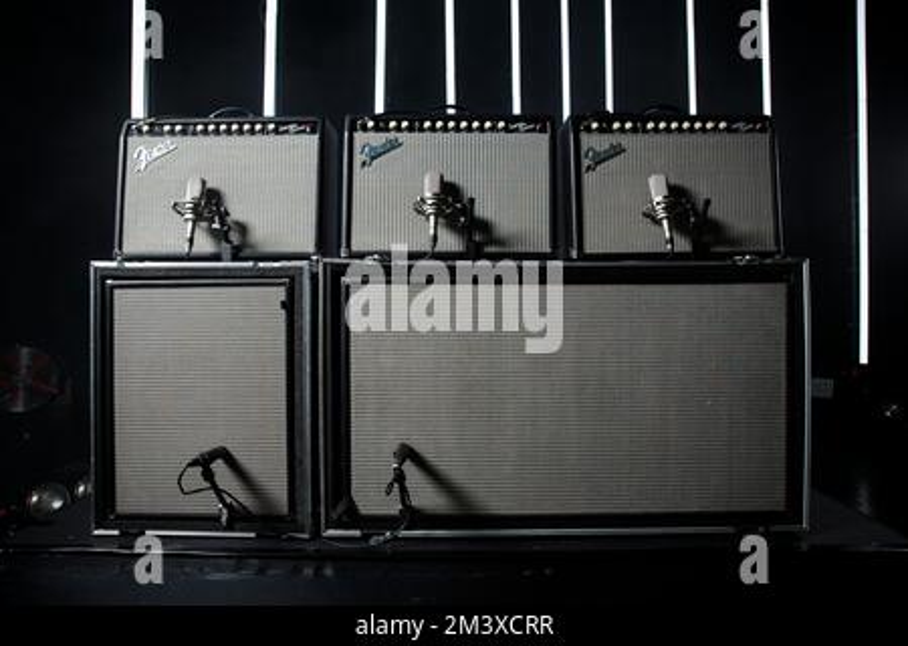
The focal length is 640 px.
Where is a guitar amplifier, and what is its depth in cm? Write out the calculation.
Position in the image: (570, 402)
Edge pixels: (327, 410), (808, 390)
Apparent span = √((808 - 327)² + (410 - 390)²) = 481 px
Real span ≈ 118.0 cm
Distance from the camera = focal length · real span / apparent span = 640 · 118.0 / 481 = 157.0 cm
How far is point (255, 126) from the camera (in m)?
1.71
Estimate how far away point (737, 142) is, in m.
1.68
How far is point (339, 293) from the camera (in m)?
1.56
